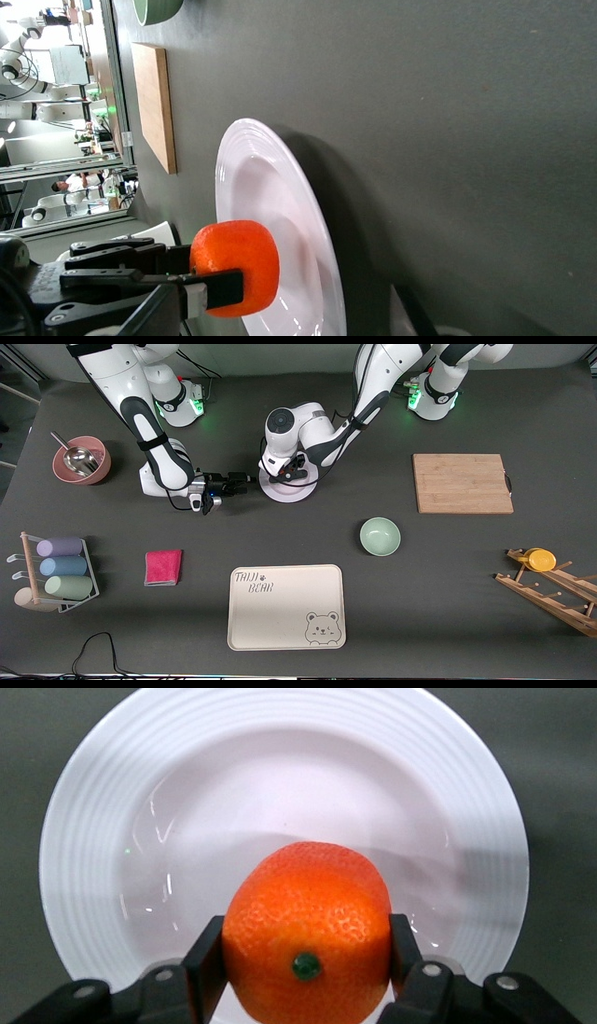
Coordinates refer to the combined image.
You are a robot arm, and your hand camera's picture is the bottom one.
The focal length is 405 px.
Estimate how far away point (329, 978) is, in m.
0.127
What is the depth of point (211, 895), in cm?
20.6
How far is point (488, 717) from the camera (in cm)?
19.6
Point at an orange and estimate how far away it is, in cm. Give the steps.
Pixel: (309, 934)
Edges: (221, 938), (390, 938)
Size in the image = 390 - 221 = 169 px
Physical size ≈ 5.7 cm
Distance from the camera = focal length · physical size / size in the image = 405 · 5.7 / 169 = 13.7 cm
